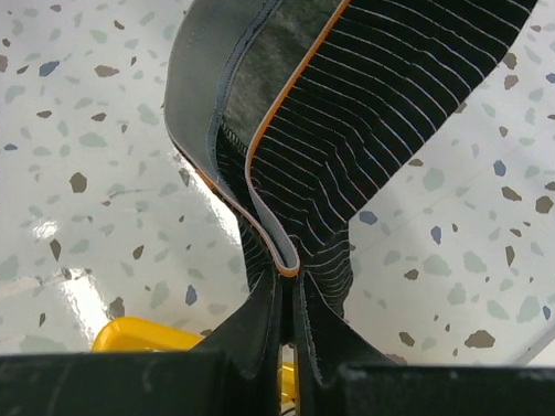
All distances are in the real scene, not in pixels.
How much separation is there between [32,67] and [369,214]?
33.8 cm

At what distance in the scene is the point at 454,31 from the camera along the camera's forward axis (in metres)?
0.126

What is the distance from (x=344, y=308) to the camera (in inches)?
13.51

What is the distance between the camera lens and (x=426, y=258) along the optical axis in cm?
35.9

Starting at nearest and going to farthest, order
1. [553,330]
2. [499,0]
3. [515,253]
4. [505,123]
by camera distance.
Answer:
1. [499,0]
2. [553,330]
3. [515,253]
4. [505,123]

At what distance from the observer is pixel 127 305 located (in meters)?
0.340

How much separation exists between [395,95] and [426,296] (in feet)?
0.835

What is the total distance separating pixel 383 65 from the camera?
13.2cm

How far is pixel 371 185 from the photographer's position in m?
0.135

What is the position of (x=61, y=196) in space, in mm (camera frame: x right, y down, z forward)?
(-182, -9, 370)

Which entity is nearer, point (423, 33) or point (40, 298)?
point (423, 33)

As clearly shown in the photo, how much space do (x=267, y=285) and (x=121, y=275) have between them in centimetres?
25.8

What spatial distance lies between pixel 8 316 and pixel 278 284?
302mm

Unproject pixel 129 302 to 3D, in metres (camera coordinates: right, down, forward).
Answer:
(-0.116, 0.075, 0.341)

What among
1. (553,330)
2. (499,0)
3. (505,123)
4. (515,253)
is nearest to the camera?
(499,0)

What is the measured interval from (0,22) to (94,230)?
23.8 cm

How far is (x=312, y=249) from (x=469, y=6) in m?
0.085

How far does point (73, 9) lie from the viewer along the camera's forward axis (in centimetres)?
43.8

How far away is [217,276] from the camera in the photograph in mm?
350

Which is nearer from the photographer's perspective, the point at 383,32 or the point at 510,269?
the point at 383,32

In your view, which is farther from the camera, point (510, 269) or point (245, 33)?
point (510, 269)

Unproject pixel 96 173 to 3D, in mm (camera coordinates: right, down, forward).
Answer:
(-155, -29, 378)

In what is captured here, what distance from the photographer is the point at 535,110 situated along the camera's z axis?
41.1 centimetres
